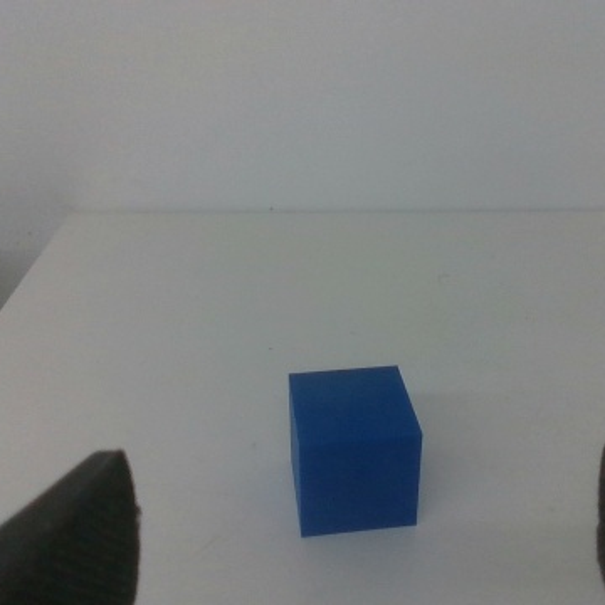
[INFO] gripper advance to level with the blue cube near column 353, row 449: 0.166 metres
